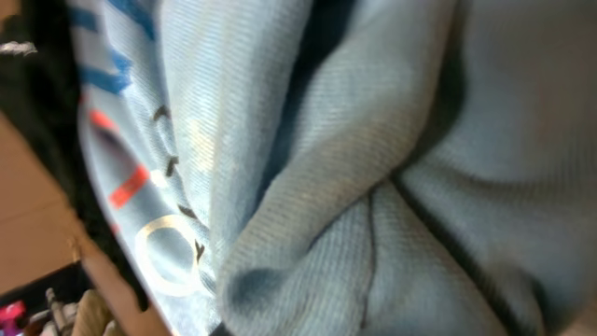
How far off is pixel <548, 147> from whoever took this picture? Roughly 2.5 inches.
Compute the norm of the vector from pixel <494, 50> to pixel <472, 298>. Roughly 2.1 inches.
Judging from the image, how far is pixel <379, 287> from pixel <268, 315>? Roughly 0.9 inches.
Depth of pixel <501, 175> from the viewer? Roughly 2.6 inches.
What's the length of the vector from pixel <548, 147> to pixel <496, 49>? Roughly 0.9 inches.
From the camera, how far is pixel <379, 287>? Roughly 2.4 inches.
